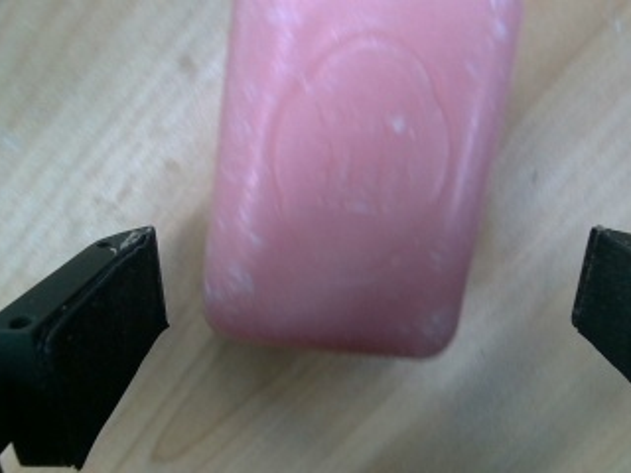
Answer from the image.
Depth estimate for the pink soap bar near (359, 166), please. (in meters) Tell me briefly.
About 0.076 m.
Pixel (478, 24) is how far from the camera (meters)? Answer in a sentence.
I'd estimate 0.071 m.
How far is pixel (454, 235) to the pink soap bar near (359, 166) (meters)? Tell me briefly.
Around 0.022 m.
Estimate the distance between the camera and pixel (107, 292). (in meters) Tell me briefly.
Close to 0.071 m.
Depth to pixel (454, 235), please. (in meters) Tell me briefly.
Somewhere near 0.078 m.
